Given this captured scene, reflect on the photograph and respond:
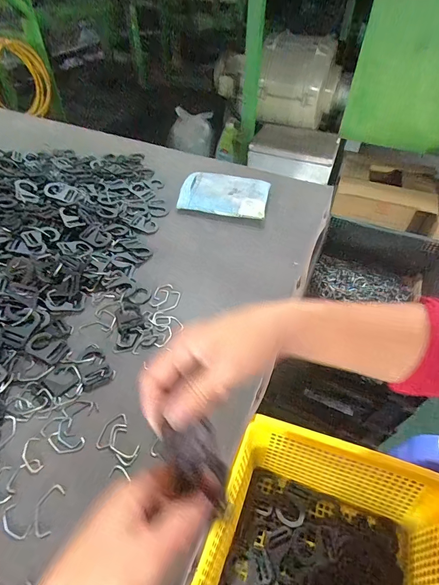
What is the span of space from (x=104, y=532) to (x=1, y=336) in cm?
31.6

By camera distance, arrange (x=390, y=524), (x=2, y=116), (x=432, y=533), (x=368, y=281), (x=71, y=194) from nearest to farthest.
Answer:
1. (x=432, y=533)
2. (x=390, y=524)
3. (x=71, y=194)
4. (x=368, y=281)
5. (x=2, y=116)

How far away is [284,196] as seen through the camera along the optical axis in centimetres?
69.4

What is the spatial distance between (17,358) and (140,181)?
433 millimetres

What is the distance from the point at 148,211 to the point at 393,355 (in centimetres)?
49.3

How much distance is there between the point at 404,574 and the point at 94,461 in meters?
0.36

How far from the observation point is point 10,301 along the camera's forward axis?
0.45 m

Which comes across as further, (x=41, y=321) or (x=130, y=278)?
(x=130, y=278)

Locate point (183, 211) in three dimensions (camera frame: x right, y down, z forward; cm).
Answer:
(-6.8, -15.3, 64.6)

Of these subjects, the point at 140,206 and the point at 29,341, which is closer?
the point at 29,341

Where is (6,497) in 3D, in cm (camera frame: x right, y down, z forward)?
(-19.7, 19.0, 32.4)

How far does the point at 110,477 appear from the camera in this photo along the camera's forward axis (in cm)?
33.8

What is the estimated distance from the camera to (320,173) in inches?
65.80

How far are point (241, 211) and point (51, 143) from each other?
0.53 metres

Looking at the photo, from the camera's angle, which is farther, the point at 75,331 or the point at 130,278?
the point at 130,278

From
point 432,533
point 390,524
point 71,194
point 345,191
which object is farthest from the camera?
point 345,191

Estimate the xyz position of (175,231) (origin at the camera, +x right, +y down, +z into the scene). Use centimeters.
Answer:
(-7.9, -10.8, 61.0)

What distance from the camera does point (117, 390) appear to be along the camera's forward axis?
0.40 metres

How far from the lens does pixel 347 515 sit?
42.3 cm

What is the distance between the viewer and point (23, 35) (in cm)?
176.9

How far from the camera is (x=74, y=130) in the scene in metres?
0.84

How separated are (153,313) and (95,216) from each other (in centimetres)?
23.2

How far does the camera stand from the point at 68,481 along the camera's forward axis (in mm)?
336
